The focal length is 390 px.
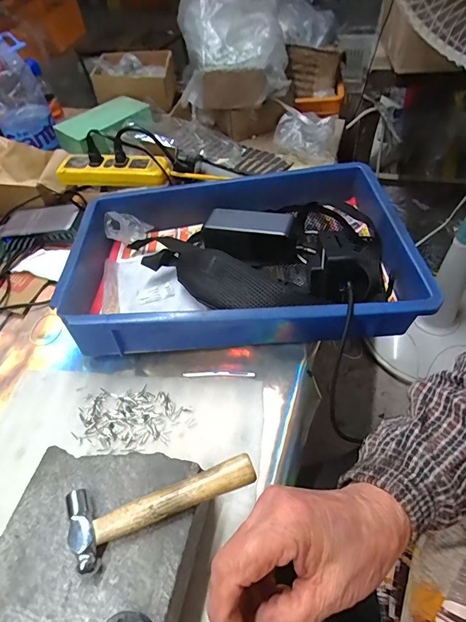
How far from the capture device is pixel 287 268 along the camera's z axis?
1.877ft

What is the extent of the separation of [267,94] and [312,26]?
0.532 metres

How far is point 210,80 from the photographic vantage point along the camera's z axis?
2.522ft

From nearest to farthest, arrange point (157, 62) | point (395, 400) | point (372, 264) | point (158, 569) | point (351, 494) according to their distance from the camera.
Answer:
point (351, 494)
point (158, 569)
point (372, 264)
point (157, 62)
point (395, 400)

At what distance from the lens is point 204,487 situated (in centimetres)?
32.1

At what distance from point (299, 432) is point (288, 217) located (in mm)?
283

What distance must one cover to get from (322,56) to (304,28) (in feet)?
0.966

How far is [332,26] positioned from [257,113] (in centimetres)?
57.6

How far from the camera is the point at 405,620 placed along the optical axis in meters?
0.310

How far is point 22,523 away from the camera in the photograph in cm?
32.8

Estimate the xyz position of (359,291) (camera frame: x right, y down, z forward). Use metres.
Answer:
(0.161, -0.025, 0.500)

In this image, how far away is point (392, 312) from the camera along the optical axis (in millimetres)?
420

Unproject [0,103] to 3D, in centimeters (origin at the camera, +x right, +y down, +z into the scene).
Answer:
(-43.5, -38.7, 73.5)

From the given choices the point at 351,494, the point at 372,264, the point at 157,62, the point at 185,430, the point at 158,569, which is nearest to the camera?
the point at 351,494

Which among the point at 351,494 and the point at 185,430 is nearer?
the point at 351,494

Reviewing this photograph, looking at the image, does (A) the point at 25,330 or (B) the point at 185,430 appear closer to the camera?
(B) the point at 185,430

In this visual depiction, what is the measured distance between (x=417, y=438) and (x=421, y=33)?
513 mm

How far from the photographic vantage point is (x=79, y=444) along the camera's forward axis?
42.6 centimetres

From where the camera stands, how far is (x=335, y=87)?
3.289ft

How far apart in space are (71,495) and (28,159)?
0.642 metres

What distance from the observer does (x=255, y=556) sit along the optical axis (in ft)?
0.642

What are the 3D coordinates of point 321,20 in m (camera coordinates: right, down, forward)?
(0.253, -0.826, 1.118)

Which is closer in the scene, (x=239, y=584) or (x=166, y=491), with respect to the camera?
(x=239, y=584)
